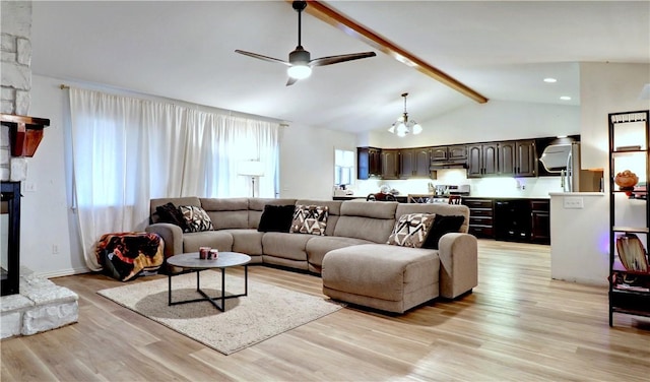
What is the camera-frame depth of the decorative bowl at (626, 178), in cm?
315.6
